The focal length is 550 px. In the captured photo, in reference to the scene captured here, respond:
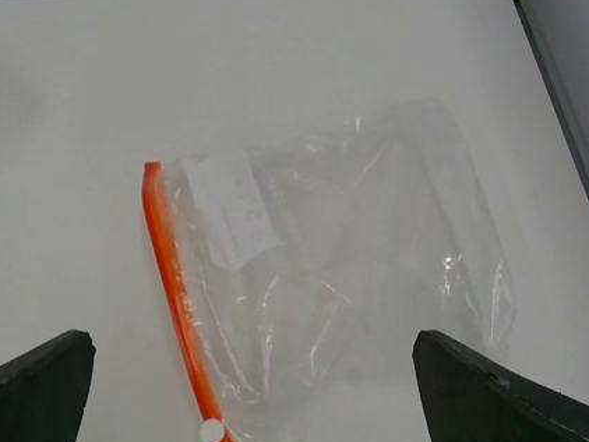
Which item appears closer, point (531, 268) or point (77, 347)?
point (77, 347)

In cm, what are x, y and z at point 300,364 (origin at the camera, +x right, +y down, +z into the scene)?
(0.5, 10.9, 40.8)

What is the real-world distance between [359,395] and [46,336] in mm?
248

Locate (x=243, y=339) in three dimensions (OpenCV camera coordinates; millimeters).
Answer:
(-40, 92, 418)

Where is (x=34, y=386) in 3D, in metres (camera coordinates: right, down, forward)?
(-0.053, 0.034, 0.105)

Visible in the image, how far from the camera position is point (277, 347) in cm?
41.5

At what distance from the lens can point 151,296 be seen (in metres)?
0.437

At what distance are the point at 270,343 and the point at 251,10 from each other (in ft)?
1.267

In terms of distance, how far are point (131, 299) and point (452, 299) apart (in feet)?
0.848

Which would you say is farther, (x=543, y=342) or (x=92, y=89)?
(x=92, y=89)

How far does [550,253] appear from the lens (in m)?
0.462

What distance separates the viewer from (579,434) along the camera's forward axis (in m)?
0.082

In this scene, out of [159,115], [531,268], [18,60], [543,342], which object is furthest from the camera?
[18,60]

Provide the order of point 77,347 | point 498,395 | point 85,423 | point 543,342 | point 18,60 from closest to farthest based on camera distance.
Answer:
1. point 498,395
2. point 77,347
3. point 85,423
4. point 543,342
5. point 18,60

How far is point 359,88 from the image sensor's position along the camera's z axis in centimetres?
55.8

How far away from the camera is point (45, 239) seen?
464mm

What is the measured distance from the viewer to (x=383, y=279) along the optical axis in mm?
447

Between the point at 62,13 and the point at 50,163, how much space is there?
213 mm

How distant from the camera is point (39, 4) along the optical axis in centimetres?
62.6

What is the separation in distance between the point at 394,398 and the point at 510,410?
12.56 inches

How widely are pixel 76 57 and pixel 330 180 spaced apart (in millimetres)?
308

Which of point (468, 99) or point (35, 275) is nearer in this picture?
point (35, 275)

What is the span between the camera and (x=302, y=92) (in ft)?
1.819
